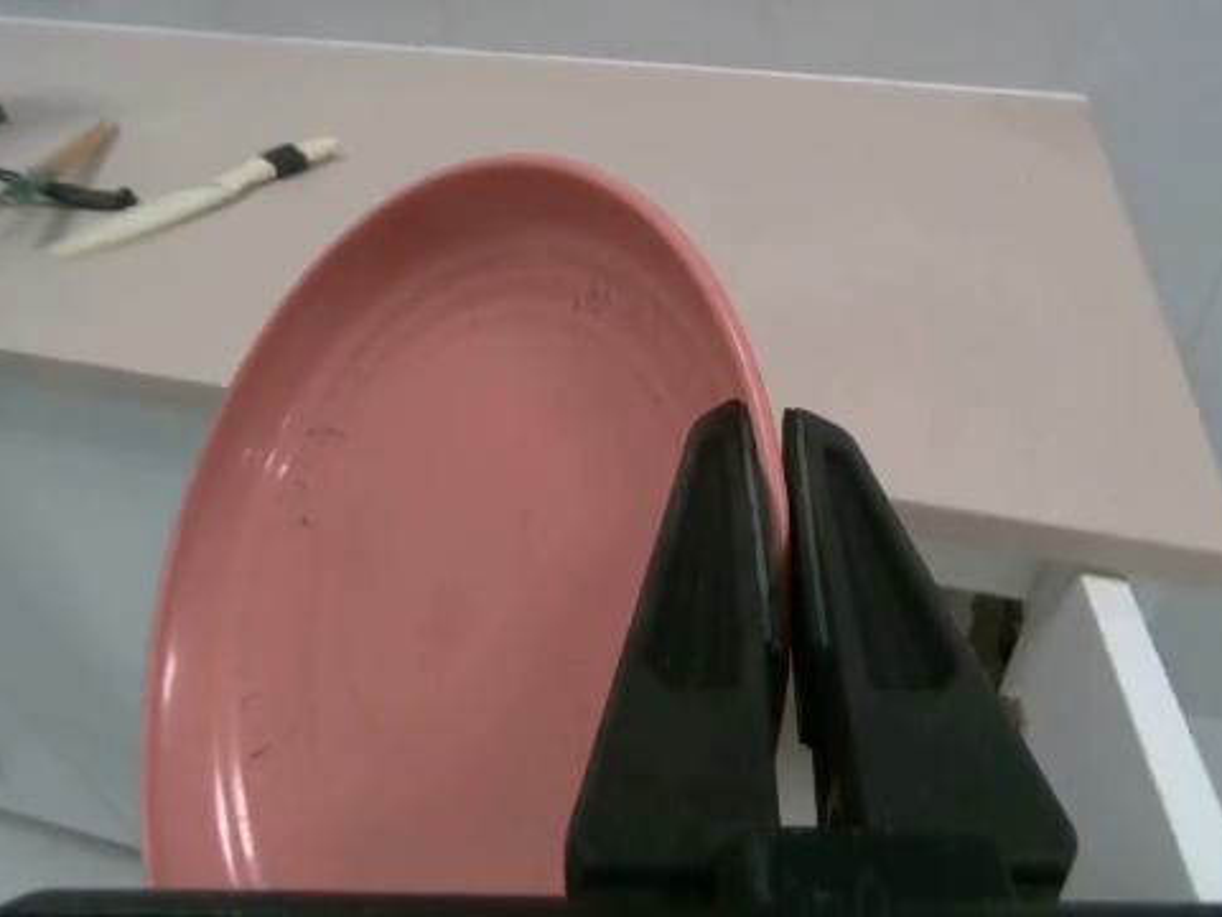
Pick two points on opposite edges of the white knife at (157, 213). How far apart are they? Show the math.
Actual size ≈ 20.2 cm
Edge pixels: (56, 254), (337, 141)
Size in pixels = √((337 - 56)² + (254 - 141)²) = 303 px
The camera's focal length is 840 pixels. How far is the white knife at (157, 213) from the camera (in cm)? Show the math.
Distance from the camera = focal length × actual size / size in pixels = 840 × 20.2 / 303 = 56.0 cm
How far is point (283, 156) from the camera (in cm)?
57.4
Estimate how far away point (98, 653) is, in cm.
60.6
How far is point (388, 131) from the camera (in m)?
0.67
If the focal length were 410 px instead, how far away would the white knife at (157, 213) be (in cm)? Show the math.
Distance from the camera = focal length × actual size / size in pixels = 410 × 20.2 / 303 = 27.3 cm
